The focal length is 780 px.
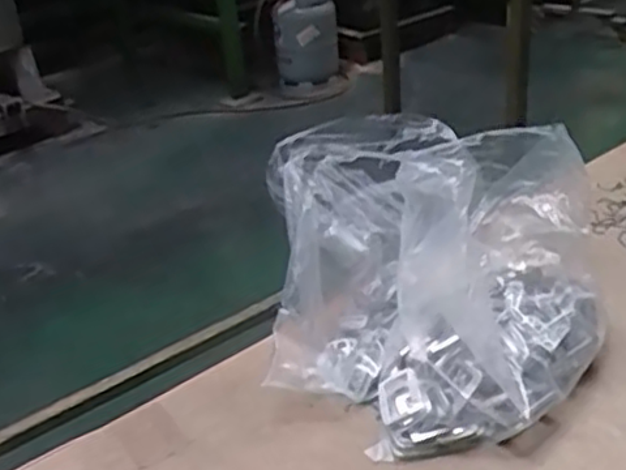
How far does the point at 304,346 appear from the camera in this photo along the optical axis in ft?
2.271

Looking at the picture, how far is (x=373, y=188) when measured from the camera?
0.795 m

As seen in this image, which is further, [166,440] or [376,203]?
[376,203]

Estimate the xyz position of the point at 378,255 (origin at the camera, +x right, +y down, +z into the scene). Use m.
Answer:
(0.065, 0.020, 0.774)

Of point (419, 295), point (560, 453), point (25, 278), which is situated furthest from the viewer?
point (25, 278)

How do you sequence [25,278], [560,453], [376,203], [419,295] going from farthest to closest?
[25,278], [376,203], [419,295], [560,453]

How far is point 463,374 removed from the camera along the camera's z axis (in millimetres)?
644

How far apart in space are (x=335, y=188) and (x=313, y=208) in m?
0.052

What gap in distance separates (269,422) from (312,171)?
0.252m

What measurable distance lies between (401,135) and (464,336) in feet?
0.751

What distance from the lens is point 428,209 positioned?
66.2 cm

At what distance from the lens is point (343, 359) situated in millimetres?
733

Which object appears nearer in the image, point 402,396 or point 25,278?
point 402,396

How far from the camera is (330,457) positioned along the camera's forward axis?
629 mm

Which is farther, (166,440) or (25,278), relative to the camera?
(25,278)

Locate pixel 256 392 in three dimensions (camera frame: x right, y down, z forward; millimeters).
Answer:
(-51, 141, 696)

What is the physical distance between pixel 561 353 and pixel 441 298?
0.112 metres

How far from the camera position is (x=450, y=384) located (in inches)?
25.13

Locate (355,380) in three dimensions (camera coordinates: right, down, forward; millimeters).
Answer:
(37, 128, 688)

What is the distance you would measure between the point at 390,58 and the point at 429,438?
2.123 metres

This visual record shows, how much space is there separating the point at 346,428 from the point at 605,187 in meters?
0.550

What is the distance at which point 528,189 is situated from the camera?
0.732 m

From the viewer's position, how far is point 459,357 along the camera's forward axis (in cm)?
64.8
